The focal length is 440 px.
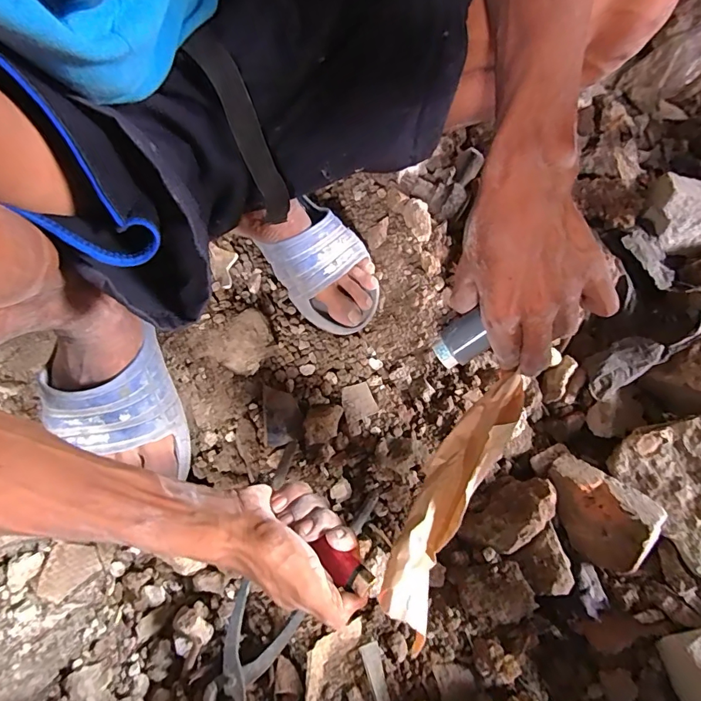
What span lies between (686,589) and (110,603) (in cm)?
55.9

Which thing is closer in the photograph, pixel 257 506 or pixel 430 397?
pixel 257 506

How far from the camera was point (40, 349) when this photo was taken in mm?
465

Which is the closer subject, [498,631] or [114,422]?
[114,422]

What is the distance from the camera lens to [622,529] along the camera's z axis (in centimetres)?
42.4

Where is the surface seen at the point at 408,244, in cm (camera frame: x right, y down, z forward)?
(7.1, -13.1, 54.3)

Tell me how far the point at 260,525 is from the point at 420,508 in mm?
124

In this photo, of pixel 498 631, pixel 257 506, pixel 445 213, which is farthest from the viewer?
pixel 445 213

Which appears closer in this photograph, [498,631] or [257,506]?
[257,506]

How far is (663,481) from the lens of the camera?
44.4cm

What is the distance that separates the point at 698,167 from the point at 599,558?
521 millimetres

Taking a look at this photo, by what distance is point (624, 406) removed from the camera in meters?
0.512

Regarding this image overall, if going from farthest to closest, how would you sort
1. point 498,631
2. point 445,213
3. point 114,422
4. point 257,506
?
point 445,213 > point 498,631 > point 114,422 > point 257,506

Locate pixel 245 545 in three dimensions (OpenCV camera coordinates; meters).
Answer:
(-0.072, 0.135, 0.304)

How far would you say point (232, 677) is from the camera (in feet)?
1.292

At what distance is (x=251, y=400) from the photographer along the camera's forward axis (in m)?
0.487

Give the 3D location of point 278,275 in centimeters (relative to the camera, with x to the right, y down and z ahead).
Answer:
(-8.6, -9.1, 52.8)

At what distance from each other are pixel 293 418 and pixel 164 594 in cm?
21.3

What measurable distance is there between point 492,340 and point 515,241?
7.9cm

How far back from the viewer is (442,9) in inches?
12.05

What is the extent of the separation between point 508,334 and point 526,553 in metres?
0.258

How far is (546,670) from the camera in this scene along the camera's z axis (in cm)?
44.4

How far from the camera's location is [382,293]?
54.4 centimetres
